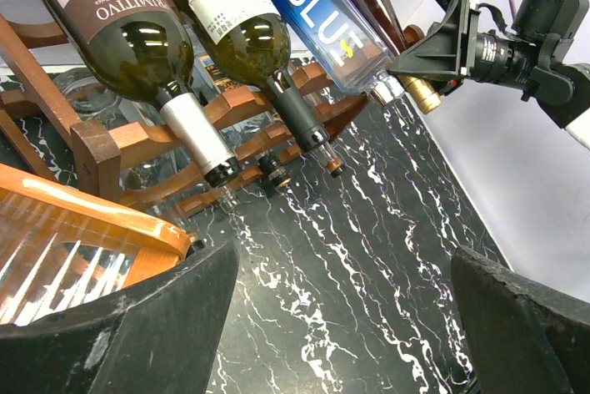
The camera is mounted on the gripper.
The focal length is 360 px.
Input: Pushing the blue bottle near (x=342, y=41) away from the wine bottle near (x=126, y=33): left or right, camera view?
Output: Right.
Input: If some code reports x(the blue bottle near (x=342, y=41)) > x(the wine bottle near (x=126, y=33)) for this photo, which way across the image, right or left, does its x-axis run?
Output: Right.
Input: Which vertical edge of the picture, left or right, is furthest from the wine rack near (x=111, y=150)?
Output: Right.
